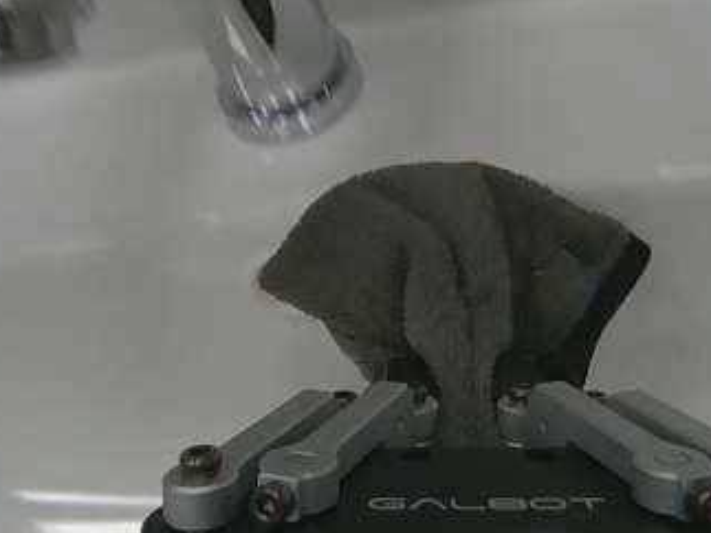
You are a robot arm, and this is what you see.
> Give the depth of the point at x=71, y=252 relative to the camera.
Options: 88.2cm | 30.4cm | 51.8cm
30.4cm
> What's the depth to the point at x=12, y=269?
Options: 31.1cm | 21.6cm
31.1cm
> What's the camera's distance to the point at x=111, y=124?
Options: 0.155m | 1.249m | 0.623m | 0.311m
0.311m
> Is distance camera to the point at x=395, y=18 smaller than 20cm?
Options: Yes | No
No
